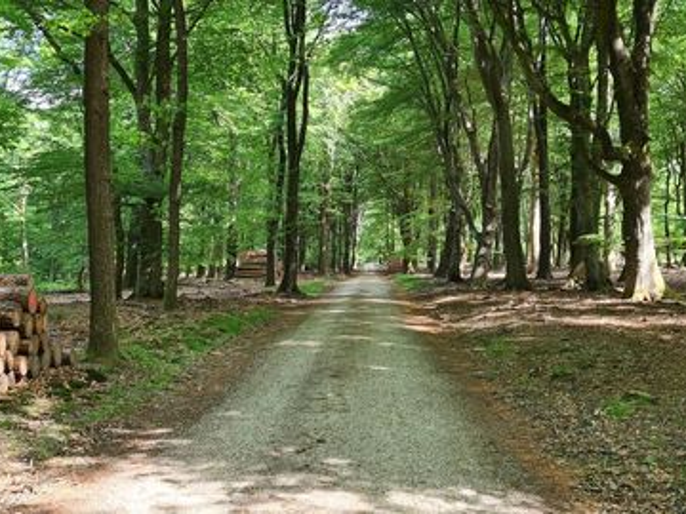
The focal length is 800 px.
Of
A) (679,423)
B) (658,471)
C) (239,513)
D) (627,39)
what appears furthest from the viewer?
(627,39)

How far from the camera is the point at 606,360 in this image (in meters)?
11.8

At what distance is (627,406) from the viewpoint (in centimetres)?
902

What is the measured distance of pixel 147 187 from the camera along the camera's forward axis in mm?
21784

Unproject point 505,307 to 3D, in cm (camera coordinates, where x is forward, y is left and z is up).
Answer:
(2049, -420, -130)

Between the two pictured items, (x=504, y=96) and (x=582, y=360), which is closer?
(x=582, y=360)

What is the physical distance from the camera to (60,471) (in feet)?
23.0

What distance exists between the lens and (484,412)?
954 cm

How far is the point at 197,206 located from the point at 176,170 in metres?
11.9

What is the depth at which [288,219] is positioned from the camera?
2884 centimetres

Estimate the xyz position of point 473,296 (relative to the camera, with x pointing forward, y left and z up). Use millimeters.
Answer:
(25709, -4219, -1261)

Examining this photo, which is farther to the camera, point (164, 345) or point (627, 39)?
point (627, 39)

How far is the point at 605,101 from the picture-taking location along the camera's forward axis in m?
22.9

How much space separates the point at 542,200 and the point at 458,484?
2448 cm

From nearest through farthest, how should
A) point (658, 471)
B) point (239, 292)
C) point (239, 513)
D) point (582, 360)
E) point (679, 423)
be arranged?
point (239, 513)
point (658, 471)
point (679, 423)
point (582, 360)
point (239, 292)

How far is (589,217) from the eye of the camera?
77.3ft

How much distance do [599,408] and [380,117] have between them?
27714mm

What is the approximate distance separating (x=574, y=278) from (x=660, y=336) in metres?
12.4

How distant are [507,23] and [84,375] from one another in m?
12.2

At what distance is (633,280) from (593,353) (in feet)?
23.4

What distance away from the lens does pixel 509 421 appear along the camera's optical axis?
29.7ft

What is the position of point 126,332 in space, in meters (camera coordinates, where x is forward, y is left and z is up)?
(15.85, 4.24, -1.48)

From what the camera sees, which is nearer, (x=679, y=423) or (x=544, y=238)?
(x=679, y=423)
